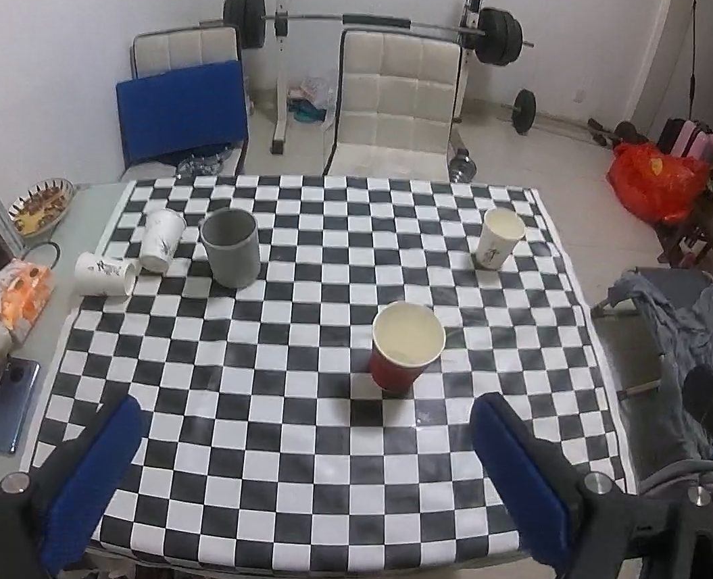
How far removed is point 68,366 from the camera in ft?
1.74

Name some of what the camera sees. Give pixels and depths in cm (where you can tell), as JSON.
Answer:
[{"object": "red paper cup", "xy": [404, 350], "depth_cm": 51.0}, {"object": "checkered table", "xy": [275, 426], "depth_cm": 52.8}, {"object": "white paper cup", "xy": [105, 275], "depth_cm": 57.9}, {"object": "grey cup", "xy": [231, 247]}]

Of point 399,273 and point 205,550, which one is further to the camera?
point 399,273

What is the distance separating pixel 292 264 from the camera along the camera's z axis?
2.299 feet

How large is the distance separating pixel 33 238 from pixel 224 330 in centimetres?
51.1

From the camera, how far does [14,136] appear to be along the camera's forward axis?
0.66 metres

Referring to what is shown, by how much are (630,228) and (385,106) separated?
173.1cm

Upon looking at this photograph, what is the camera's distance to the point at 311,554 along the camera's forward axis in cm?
43.0

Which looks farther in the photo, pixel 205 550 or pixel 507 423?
pixel 205 550

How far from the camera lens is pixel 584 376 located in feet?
2.02

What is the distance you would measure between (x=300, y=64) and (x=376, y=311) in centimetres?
217.9

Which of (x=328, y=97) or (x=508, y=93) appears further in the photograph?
(x=508, y=93)

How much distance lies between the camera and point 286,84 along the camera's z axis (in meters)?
2.23

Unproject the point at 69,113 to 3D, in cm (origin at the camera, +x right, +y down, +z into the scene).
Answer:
(-79.8, -50.0, 88.9)

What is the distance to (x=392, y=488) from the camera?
493 mm

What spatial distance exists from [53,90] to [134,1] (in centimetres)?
65.9

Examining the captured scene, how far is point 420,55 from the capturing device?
1.23m

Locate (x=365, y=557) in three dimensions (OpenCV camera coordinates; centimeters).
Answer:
(2.2, 32.8, 43.4)
